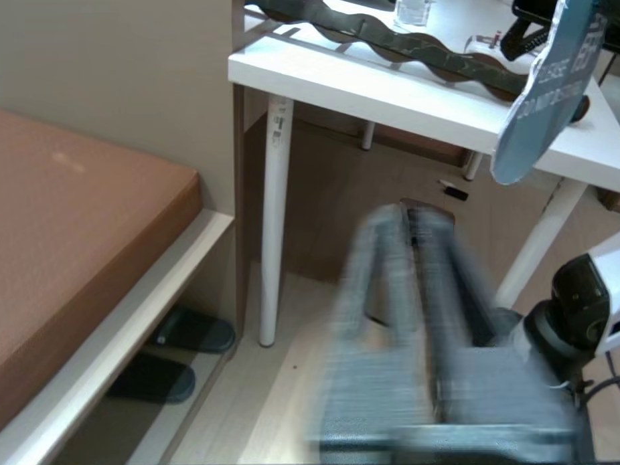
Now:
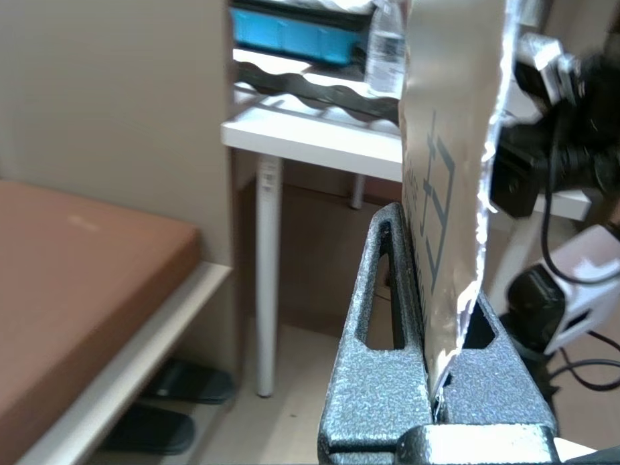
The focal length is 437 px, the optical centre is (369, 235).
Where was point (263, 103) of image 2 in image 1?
[276, 31]
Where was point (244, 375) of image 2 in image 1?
[246, 324]
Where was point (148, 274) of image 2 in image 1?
[144, 226]
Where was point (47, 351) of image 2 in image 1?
[29, 314]
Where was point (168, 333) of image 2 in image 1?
[166, 289]
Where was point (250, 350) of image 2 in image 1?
[252, 298]
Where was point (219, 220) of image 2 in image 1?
[223, 165]
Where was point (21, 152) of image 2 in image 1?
out of view
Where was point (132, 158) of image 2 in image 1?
[125, 89]
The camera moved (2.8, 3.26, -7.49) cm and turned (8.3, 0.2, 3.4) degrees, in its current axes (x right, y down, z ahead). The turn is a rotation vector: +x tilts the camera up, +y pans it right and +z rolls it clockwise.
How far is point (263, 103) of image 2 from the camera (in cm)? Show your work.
In image 1: (276, 31)
Lens distortion: small
With the camera's turn undone = (276, 31) rotated by (-8.3, -0.2, -3.4) degrees = (270, 109)
Parallax in x = 270 - 263 = 7 px, too small to triangulate
Depth ~ 80.8 cm
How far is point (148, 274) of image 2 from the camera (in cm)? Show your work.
In image 1: (144, 226)
Lens distortion: small
With the camera's turn undone = (144, 226) rotated by (-8.3, -0.2, -3.4) degrees = (142, 303)
Parallax in y = 303 - 274 = 29 px
Pixels from centre = 303 - 235 = 68 px
Depth = (focal length * move down - pixels from centre * move ahead) / parallax = (437 * 3.26 - 68 * (-7.49)) / 29 = (1424.62 - (-509.32)) / 29 = 1933.94 / 29 = 66.7 cm
